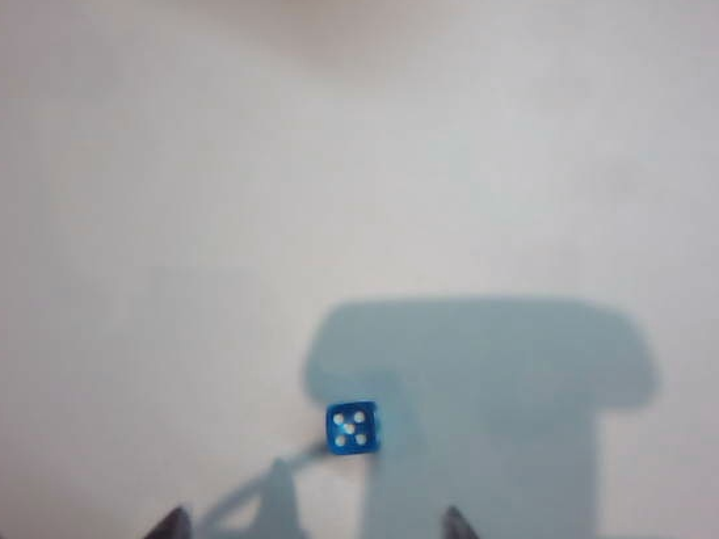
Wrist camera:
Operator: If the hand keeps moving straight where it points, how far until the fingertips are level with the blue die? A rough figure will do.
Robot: 36 millimetres.
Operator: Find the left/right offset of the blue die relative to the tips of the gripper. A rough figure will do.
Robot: Right by 4 millimetres.
